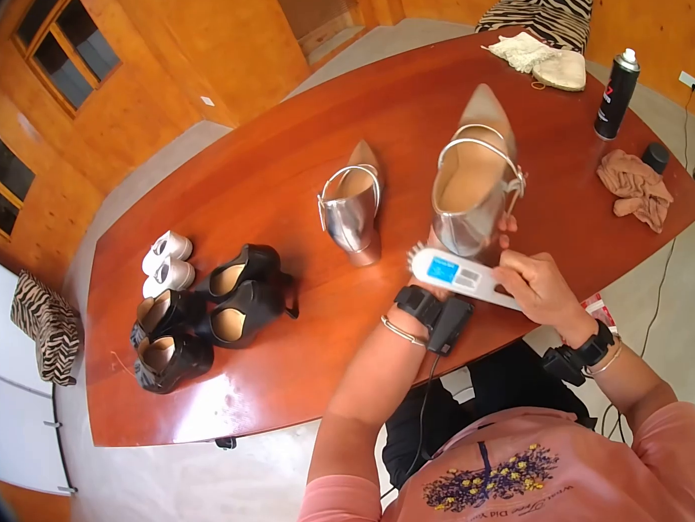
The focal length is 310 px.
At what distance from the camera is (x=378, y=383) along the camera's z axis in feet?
1.106

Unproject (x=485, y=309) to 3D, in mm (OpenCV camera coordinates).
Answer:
(202, 73, 419)

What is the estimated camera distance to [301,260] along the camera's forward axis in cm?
50.4

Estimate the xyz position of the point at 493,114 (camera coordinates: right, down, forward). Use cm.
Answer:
(17.6, -18.4, 32.0)

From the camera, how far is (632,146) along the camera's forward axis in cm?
36.8

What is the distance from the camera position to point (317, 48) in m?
2.213

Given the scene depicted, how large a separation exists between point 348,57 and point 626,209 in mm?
2584

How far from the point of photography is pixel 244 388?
458mm

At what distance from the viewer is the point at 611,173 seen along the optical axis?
1.138 ft

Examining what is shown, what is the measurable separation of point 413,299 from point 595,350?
237 mm

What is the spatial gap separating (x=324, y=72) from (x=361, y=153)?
7.119 ft

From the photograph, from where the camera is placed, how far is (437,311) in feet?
1.155

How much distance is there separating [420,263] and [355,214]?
126 millimetres

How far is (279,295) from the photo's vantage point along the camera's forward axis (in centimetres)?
40.9

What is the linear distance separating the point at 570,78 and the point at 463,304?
575 millimetres

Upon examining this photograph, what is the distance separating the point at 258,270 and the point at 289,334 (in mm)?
124

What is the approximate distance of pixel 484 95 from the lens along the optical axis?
325 millimetres

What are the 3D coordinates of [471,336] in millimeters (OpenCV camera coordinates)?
(171, 109, 400)
